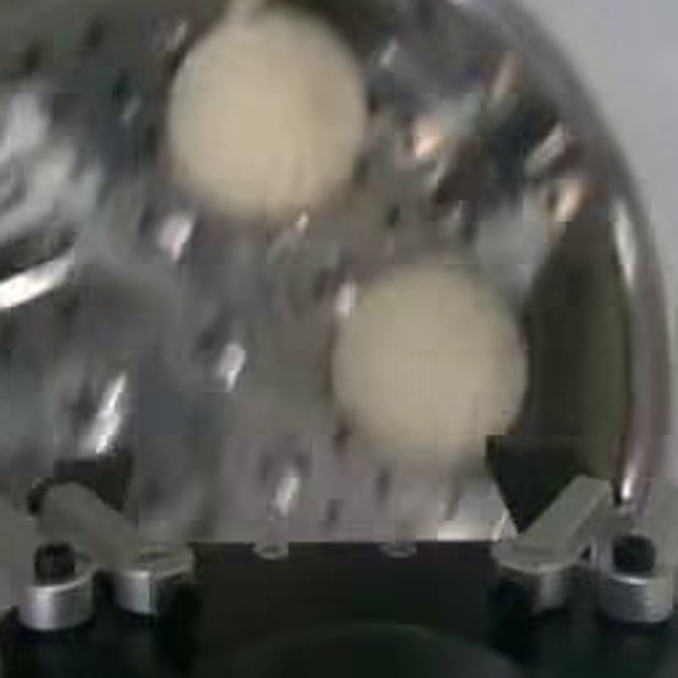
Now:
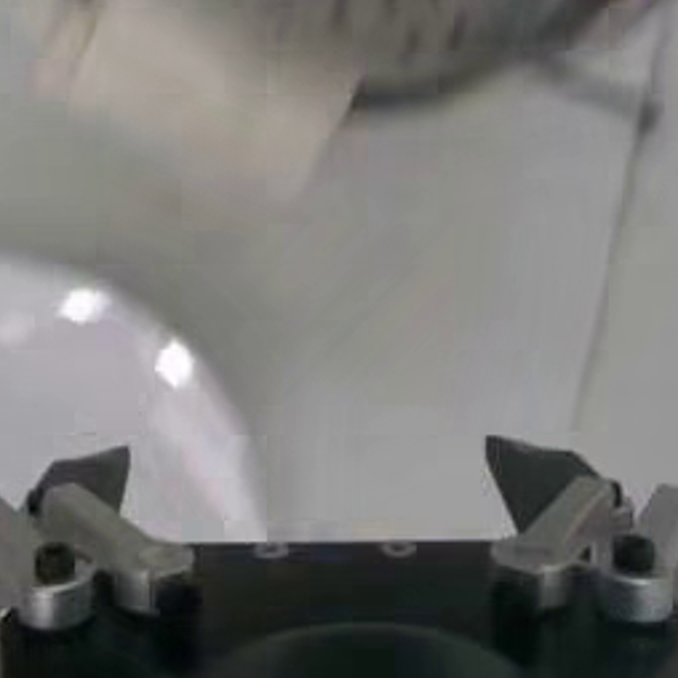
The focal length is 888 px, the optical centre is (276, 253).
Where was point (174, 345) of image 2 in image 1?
out of view
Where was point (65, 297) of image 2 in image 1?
out of view
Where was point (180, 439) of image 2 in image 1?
out of view
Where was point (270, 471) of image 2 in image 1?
out of view
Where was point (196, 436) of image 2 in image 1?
out of view
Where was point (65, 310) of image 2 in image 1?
out of view
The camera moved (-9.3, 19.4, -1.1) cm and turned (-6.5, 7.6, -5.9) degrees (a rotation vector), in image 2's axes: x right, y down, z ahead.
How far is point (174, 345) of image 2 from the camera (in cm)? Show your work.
In image 1: out of view, so can't triangulate
Depth by eye ≈ 42.0 cm
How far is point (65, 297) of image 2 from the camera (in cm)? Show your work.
In image 1: out of view, so can't triangulate
Depth by eye ≈ 40.6 cm
